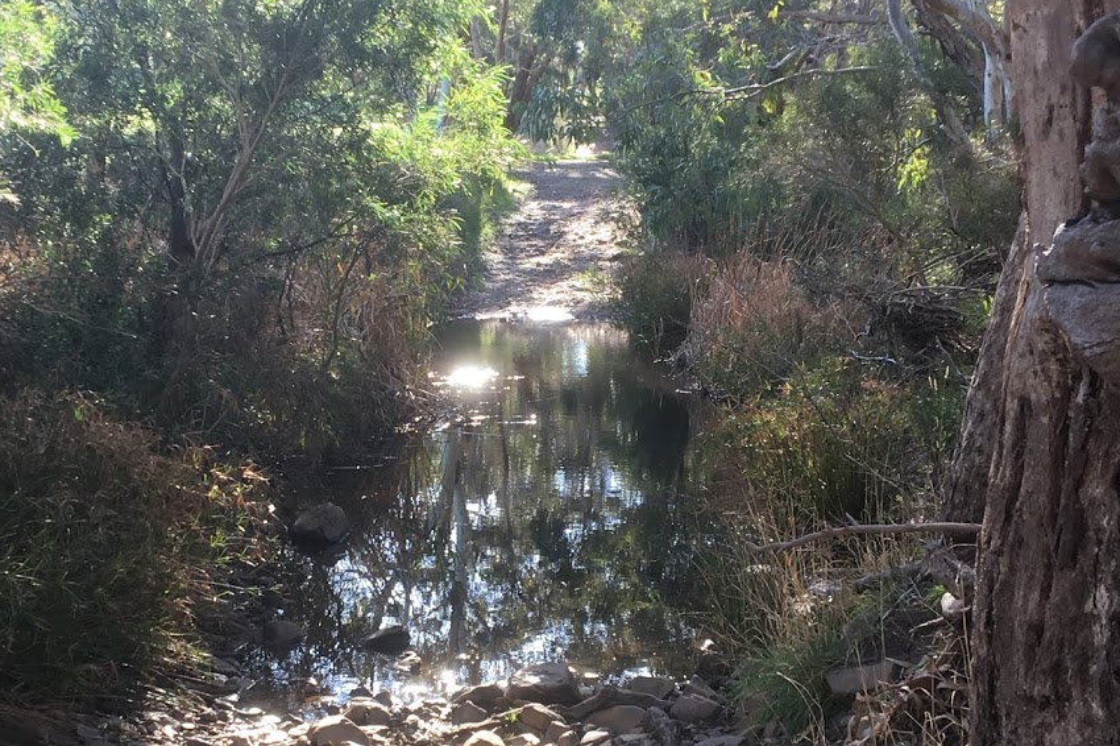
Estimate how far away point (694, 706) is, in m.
6.980
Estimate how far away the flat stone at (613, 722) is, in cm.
687.9
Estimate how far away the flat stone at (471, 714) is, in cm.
699.6
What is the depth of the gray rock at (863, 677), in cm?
609.0
